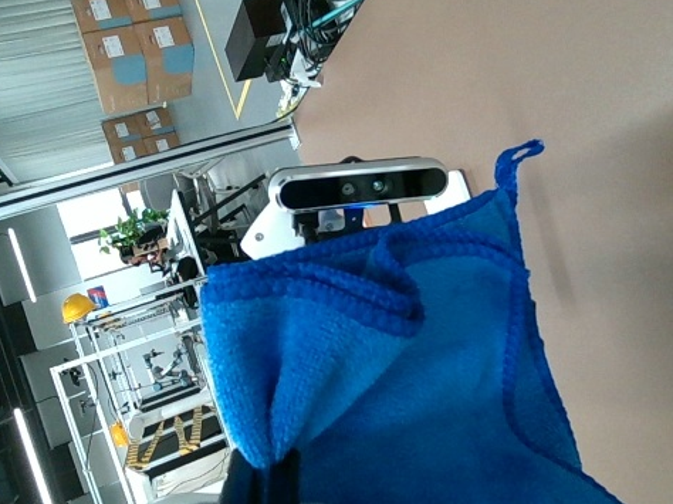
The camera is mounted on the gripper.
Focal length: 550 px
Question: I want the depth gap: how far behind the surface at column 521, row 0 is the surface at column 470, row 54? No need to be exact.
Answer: 0.10 m

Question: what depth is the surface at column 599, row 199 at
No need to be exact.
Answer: 0.59 m

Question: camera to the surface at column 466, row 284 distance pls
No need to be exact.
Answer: 0.19 m

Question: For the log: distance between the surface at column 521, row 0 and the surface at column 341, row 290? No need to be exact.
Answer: 0.57 m

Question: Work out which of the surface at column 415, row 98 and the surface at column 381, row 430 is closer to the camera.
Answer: The surface at column 381, row 430

